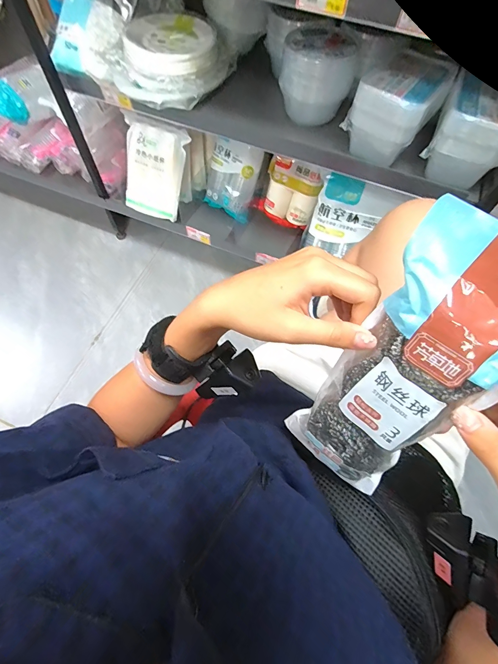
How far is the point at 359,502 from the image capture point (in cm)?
29.1

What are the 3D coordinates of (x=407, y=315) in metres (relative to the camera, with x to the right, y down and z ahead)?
(0.089, -0.009, 0.186)

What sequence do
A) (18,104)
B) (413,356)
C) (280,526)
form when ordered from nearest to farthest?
(413,356), (280,526), (18,104)

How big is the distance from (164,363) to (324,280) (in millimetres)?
148

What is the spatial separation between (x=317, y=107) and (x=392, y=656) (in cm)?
77.0

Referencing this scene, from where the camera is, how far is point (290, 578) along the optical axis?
19.9 cm

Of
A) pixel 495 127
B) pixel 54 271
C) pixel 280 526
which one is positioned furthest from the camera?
pixel 54 271

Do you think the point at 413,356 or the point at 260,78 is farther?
the point at 260,78

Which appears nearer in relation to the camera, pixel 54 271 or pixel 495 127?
pixel 495 127

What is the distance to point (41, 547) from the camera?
0.153 metres

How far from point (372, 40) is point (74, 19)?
604 millimetres

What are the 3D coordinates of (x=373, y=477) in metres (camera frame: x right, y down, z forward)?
(0.103, 0.120, 0.276)

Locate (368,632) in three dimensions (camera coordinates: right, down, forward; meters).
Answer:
(0.071, 0.179, 0.198)

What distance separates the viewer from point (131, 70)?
659 millimetres

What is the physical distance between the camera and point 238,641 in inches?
6.06

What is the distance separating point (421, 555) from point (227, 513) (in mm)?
176

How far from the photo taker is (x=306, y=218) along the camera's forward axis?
886 millimetres

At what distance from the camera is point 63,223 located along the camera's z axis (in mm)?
1108

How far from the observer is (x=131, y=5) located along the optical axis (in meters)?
0.657

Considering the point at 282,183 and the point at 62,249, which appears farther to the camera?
the point at 62,249

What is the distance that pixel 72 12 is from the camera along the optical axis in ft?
2.224

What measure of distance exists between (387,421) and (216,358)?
146 millimetres

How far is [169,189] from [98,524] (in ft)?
2.755
